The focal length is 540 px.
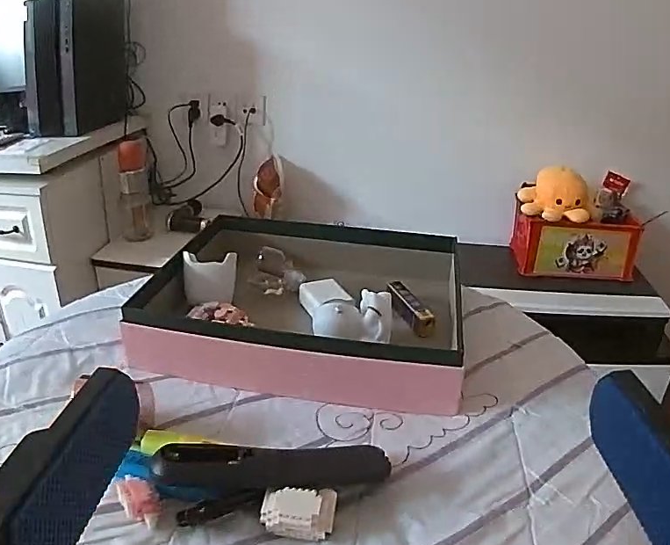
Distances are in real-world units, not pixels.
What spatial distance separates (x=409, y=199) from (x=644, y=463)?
57.53 inches

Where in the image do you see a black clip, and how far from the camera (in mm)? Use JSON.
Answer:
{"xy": [218, 508], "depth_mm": 299}

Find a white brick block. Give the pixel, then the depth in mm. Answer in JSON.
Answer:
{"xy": [298, 510], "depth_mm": 294}

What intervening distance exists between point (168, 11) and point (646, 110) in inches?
55.60

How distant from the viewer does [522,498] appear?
319 millimetres

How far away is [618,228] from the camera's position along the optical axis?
4.104 ft

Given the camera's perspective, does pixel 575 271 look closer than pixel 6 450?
No

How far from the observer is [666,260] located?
4.842 ft

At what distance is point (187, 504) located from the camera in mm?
312

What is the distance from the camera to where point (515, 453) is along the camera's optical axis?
0.360 metres

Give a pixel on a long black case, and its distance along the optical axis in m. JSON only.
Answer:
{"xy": [275, 466], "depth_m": 0.312}

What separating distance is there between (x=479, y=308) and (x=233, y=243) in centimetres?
29.1

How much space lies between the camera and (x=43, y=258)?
1.138 m

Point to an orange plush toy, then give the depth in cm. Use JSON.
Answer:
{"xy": [560, 192], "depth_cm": 125.3}

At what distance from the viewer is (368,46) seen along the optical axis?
1.358m

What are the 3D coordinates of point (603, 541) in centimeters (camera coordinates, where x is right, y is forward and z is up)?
(16.3, 27.8, -17.2)

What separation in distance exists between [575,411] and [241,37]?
133.5 cm

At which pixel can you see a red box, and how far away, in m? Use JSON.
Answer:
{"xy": [578, 249], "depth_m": 1.288}

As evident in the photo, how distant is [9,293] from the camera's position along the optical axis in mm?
1201

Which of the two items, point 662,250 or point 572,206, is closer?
point 572,206

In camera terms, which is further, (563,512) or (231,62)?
(231,62)

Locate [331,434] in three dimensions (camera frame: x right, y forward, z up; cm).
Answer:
(-0.3, 38.6, -11.9)
